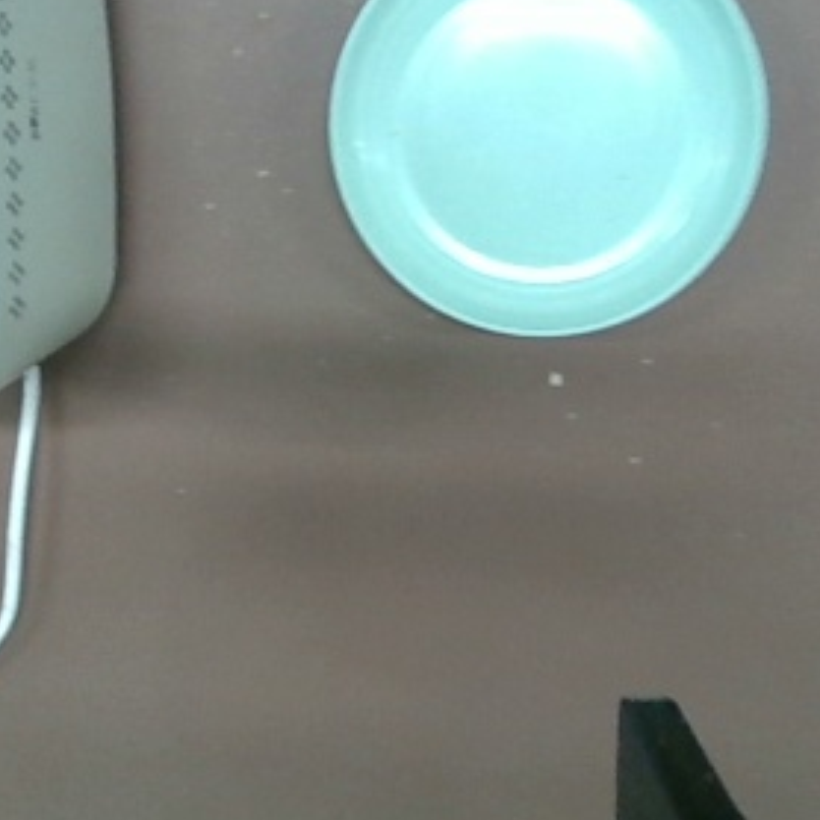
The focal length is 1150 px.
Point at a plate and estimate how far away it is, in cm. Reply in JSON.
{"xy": [547, 107], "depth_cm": 54.5}
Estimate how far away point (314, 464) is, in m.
0.593
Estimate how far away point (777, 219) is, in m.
0.551
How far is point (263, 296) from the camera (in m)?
0.578
